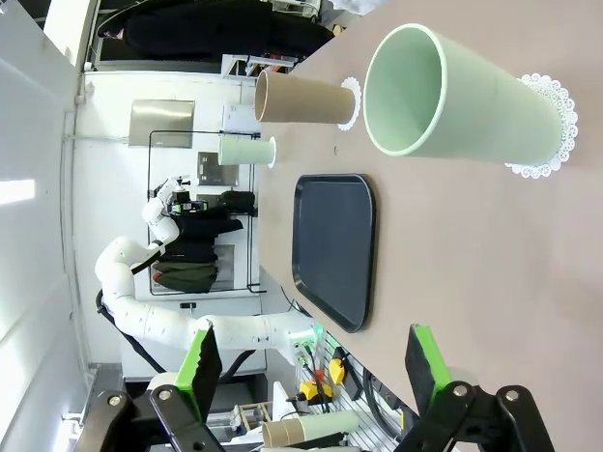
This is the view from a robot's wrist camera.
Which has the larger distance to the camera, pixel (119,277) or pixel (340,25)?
pixel (340,25)

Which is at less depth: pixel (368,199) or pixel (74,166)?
pixel (368,199)

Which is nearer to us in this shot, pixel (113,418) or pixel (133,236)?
pixel (113,418)

